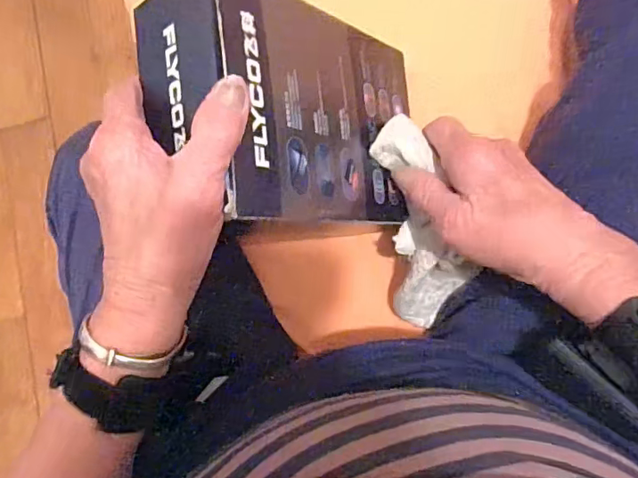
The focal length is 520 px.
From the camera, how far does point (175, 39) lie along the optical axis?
278mm

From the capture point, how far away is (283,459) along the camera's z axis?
240 mm

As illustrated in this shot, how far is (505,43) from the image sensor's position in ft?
1.429

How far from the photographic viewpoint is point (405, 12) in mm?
459

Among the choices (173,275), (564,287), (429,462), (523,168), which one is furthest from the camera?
(523,168)

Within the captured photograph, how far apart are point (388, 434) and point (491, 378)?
107mm

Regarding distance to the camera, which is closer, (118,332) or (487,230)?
(118,332)

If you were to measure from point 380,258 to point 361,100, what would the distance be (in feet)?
0.448

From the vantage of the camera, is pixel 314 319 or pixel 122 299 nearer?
pixel 122 299

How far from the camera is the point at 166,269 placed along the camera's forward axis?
24.7cm

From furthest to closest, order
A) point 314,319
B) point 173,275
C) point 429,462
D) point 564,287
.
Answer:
point 314,319 → point 564,287 → point 173,275 → point 429,462

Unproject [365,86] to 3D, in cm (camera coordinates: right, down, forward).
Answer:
(3.2, -10.5, 36.3)

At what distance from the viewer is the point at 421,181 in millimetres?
337

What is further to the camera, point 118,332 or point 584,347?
point 584,347

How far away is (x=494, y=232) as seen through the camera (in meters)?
0.302

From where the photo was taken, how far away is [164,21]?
28.0 centimetres

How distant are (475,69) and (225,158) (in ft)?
0.926

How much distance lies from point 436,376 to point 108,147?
0.764 ft

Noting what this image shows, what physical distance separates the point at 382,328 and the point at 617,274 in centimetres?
19.8

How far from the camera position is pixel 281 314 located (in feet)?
1.416

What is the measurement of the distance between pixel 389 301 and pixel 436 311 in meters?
0.037

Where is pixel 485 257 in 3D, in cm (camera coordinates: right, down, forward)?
(9.5, 1.1, 30.8)

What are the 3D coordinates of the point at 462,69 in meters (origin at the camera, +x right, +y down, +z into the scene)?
(0.119, -0.141, 0.445)
